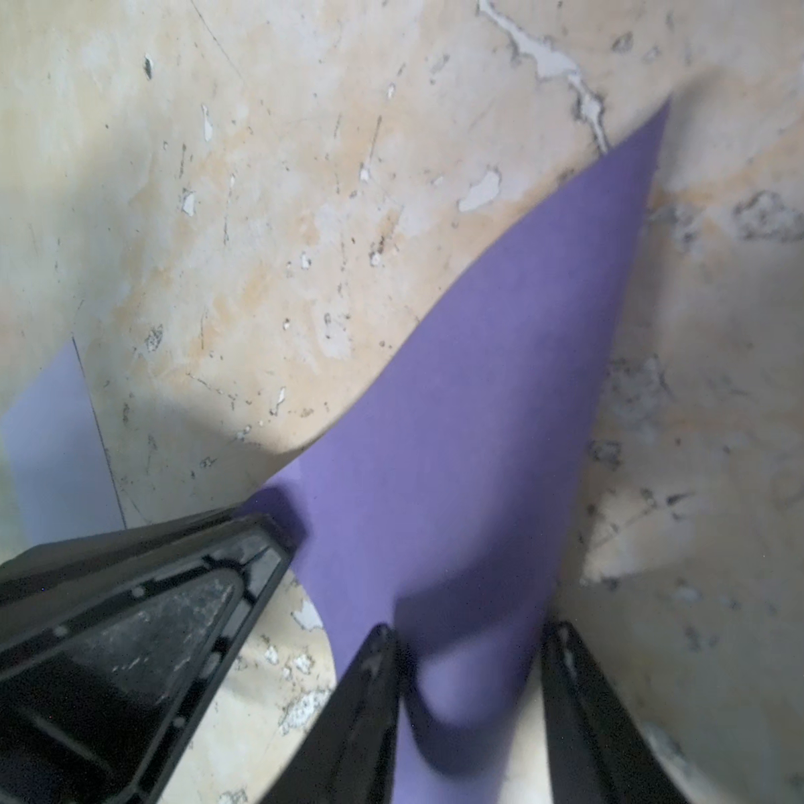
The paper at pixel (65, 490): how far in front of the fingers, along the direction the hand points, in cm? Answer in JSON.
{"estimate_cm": 13.1}
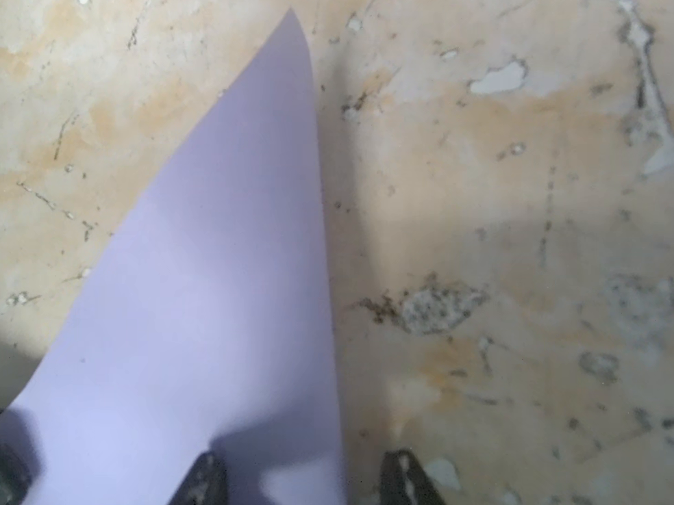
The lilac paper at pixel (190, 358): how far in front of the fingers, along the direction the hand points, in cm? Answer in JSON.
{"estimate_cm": 1.9}
